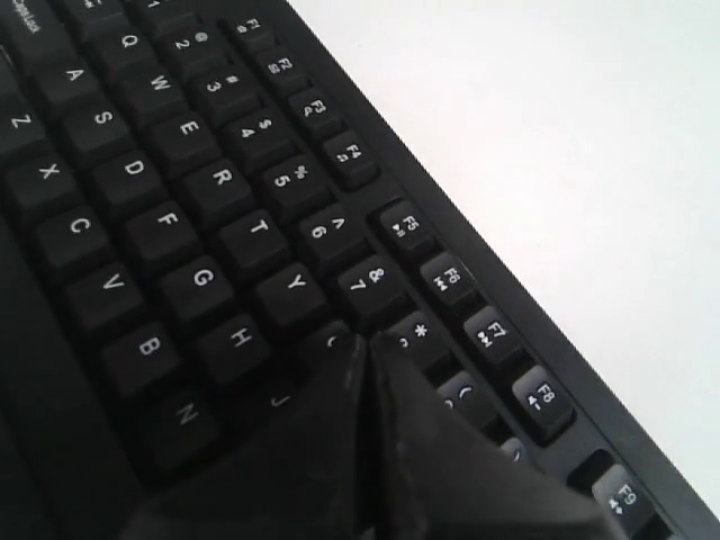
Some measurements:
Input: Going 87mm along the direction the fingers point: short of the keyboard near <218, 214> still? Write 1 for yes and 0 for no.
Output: 0
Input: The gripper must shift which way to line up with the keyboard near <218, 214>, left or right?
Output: left
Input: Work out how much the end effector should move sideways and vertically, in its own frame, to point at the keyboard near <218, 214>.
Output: left: 39mm, up: 30mm
